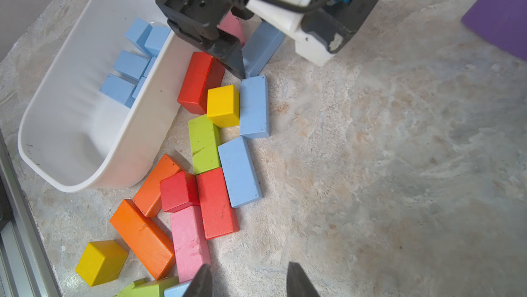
Distance from the end of the fingers to the long light-blue building block near (253, 86), please.
A: 17.8 cm
B: 29.8 cm
A

How far left or right should I steer the arm to line up with the blue block near (236, 163)?
1.5 cm to the left

Before grasping the yellow cube near (99, 267), should you move the gripper right?
A: Yes
B: No
B

how far forward along the tool axis is the yellow cube near (99, 267) relative to the finger tips
A: 16.6 cm
B: 3.7 cm
C: 1.7 cm
D: 7.8 cm
D

Tool tip moves 5 cm along its heading. Still short of the blue block near (236, 163) afterwards?
A: Yes
B: No
A

